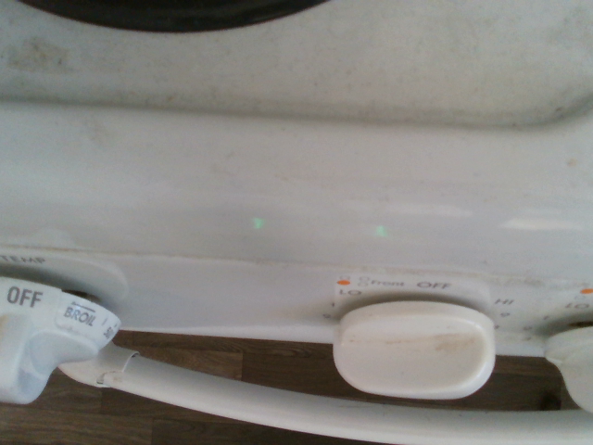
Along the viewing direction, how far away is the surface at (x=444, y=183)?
0.129 m
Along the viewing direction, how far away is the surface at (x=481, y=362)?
0.170 m
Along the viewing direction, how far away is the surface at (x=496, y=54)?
0.139 m
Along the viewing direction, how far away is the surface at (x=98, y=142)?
0.129 m
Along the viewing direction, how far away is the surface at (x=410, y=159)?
0.128 m
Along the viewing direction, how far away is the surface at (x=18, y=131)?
0.129 m
